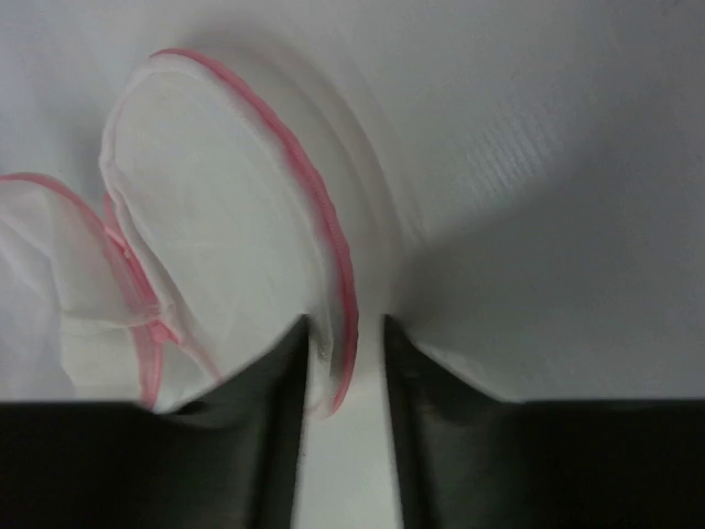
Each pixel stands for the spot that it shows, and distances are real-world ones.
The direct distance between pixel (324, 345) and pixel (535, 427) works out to 108 mm.
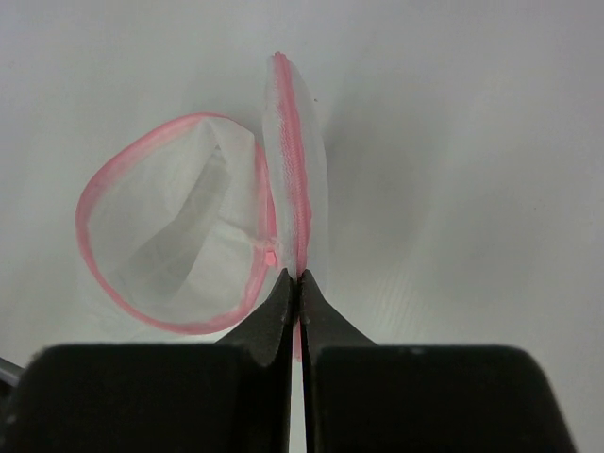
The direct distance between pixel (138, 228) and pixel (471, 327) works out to 314 mm.
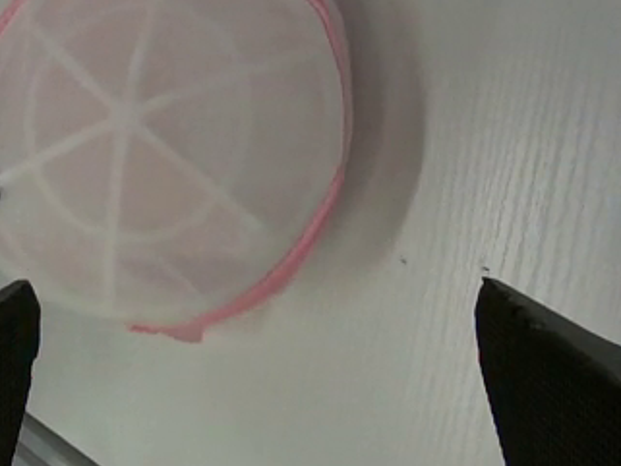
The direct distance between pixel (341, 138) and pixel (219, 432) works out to 161 mm.
